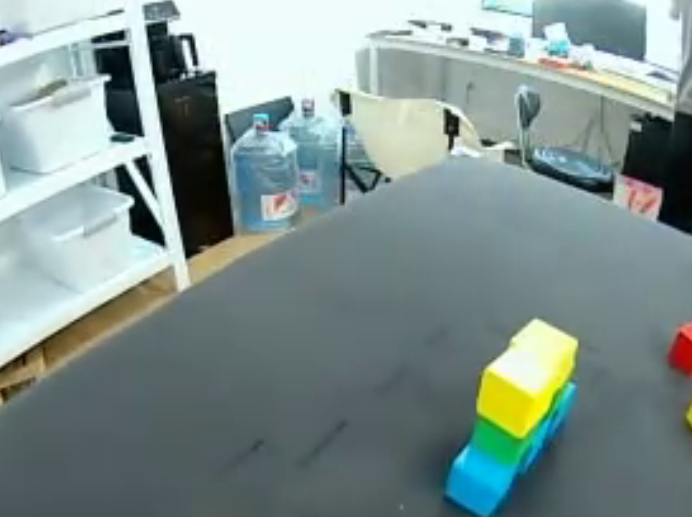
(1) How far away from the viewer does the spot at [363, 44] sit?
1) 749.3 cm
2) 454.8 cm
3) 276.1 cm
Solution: 3)
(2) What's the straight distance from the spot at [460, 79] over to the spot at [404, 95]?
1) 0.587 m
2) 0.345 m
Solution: 2)
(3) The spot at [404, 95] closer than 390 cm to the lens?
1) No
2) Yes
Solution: 2)
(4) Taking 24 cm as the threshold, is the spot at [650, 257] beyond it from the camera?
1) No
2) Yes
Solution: 2)
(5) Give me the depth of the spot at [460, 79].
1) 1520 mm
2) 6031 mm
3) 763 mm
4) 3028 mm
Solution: 4)
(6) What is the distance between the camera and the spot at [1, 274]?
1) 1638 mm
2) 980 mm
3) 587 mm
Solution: 1)
